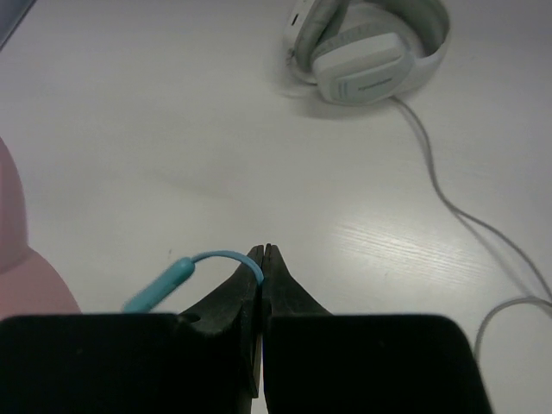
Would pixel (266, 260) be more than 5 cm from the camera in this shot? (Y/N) Y
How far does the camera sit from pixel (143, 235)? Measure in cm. 41.6
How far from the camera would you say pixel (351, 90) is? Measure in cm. 39.2
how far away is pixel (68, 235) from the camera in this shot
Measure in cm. 42.9
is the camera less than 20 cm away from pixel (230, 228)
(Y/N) N
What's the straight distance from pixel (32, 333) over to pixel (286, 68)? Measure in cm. 48.7
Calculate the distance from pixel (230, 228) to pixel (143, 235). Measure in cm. 10.9
